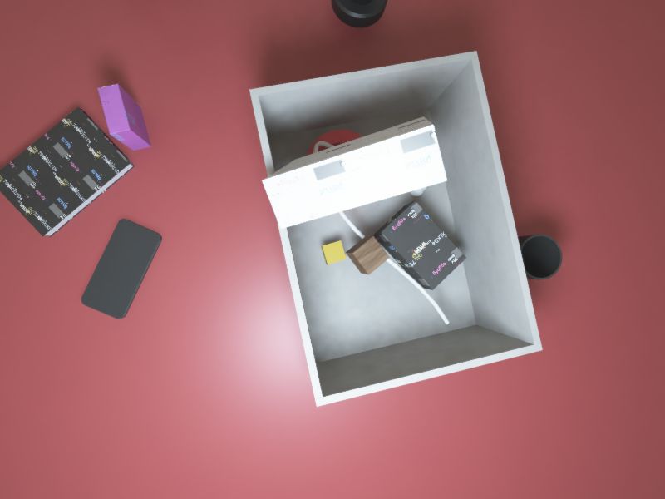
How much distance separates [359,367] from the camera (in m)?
0.581

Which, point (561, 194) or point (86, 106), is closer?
point (86, 106)

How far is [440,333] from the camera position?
670mm

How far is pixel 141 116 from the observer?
636 millimetres

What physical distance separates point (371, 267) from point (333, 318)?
0.134 meters

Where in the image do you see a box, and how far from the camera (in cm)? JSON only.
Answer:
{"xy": [357, 173], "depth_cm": 43.9}

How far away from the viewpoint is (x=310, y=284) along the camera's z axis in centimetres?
65.9

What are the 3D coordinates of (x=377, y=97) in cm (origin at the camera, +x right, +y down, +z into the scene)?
(6.7, -22.4, 58.7)

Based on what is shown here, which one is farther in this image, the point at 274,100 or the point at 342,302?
the point at 342,302

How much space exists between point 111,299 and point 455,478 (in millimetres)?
636

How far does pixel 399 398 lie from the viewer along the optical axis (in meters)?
0.669

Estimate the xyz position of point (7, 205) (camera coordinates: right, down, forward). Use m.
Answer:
(-0.509, -0.068, 0.623)

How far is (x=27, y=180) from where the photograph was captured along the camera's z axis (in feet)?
1.999

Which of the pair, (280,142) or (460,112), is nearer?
(460,112)

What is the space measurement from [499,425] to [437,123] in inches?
20.68

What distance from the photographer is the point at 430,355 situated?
1.851ft

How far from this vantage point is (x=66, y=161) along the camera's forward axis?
0.615 meters

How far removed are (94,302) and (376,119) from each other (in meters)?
0.544

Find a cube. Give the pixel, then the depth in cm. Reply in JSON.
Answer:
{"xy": [333, 252], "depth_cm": 63.2}
